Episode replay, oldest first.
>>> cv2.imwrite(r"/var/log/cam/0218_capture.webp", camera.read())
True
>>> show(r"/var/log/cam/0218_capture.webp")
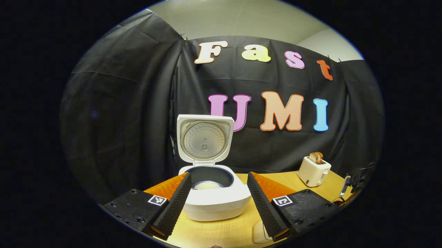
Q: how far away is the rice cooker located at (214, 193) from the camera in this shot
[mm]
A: 234mm
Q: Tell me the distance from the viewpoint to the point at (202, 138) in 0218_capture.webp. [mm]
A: 453mm
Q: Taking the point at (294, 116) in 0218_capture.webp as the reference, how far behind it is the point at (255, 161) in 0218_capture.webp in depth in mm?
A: 100mm
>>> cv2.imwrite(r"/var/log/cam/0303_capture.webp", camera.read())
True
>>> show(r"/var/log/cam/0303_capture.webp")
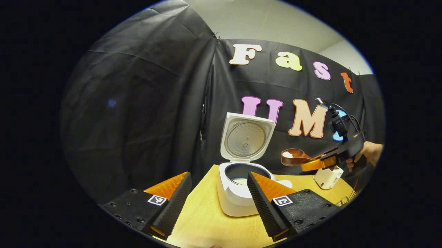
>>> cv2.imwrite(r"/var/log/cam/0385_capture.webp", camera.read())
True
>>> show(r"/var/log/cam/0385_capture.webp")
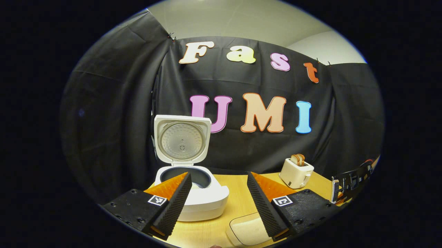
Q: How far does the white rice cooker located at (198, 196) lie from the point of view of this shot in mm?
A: 219mm
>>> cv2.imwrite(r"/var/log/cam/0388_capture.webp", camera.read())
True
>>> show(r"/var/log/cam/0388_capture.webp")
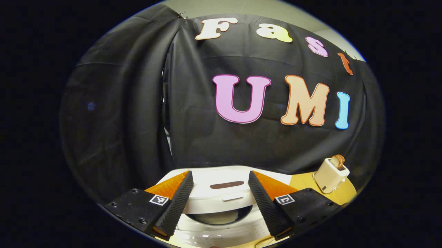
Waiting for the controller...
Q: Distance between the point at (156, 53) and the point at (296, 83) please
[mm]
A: 787mm
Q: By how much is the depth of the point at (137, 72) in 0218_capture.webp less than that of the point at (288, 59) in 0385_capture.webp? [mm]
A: 261mm
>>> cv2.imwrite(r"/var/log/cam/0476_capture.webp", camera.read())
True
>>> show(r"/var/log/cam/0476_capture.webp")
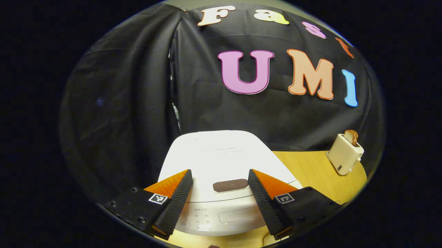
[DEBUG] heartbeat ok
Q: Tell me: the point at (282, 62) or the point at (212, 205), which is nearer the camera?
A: The point at (212, 205)
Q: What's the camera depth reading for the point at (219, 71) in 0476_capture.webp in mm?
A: 572mm
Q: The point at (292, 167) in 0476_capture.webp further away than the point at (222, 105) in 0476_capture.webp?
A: Nope
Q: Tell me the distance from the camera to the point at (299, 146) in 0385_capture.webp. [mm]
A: 719mm
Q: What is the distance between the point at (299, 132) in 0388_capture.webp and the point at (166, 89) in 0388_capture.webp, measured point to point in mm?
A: 816mm
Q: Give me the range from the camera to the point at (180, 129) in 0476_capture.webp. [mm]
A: 683mm
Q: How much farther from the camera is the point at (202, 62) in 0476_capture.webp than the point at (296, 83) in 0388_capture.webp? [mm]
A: 111mm
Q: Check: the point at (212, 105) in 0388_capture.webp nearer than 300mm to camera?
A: Nope
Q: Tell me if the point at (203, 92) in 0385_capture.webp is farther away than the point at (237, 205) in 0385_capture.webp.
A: Yep
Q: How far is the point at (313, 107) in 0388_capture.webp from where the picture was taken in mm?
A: 456mm
